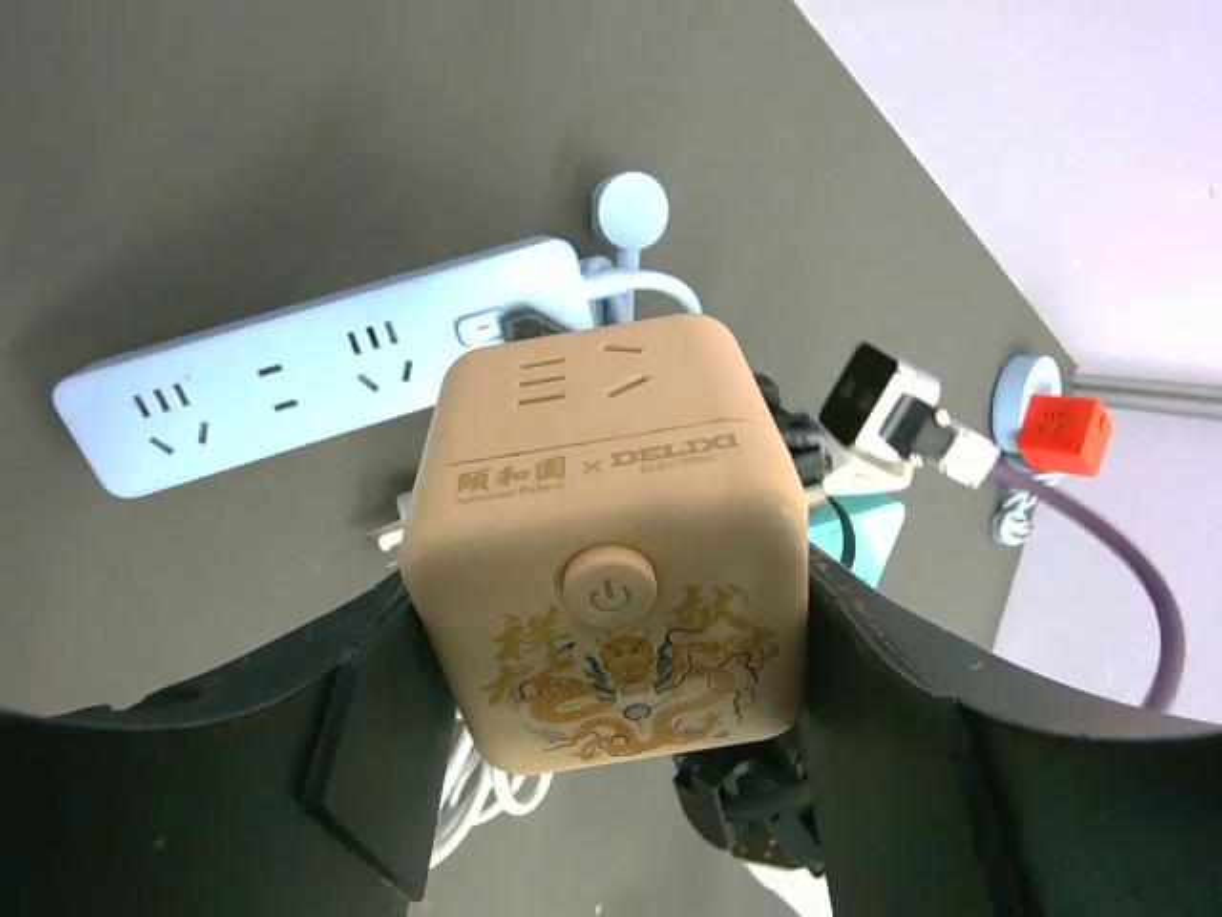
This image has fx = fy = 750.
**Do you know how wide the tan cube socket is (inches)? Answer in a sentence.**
The tan cube socket has a width of 2.1 inches.

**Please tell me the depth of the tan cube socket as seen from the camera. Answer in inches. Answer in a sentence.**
From the lens, the tan cube socket is about 3.8 inches away.

